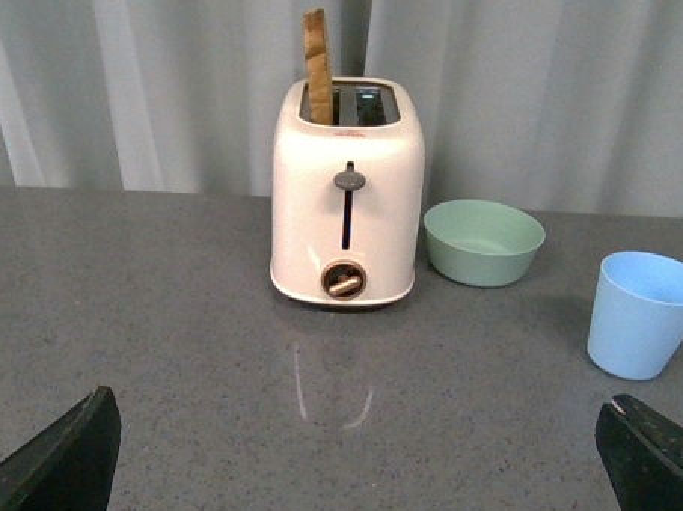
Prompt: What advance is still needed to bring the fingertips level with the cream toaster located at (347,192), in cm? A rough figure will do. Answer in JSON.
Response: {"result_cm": 37}

